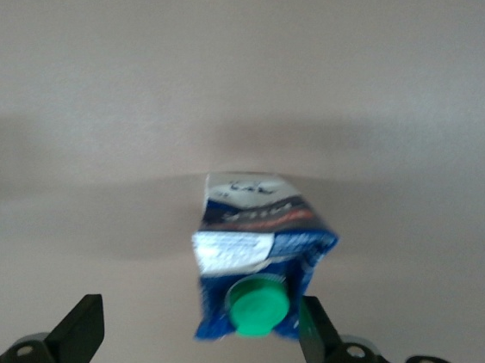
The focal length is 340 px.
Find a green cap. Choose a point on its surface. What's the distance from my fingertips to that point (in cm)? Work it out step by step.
Where the fingertips would meet: at (201, 317), depth ≈ 16.4 cm
Green cap: at (258, 299), depth ≈ 16.1 cm
Ahead = object depth - fingertip depth = 16.1 - 16.4 = -0.3 cm
Right of the fingertips ≈ 2.8 cm
Down from the fingertips ≈ -1.0 cm
Distance = √(ahead² + right² + down²) = √((-0.3)² + 2.8² + (-1.0)²) = 3.0 cm
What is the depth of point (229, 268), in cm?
15.5
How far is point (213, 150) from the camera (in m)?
0.334
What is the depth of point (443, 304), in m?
0.367
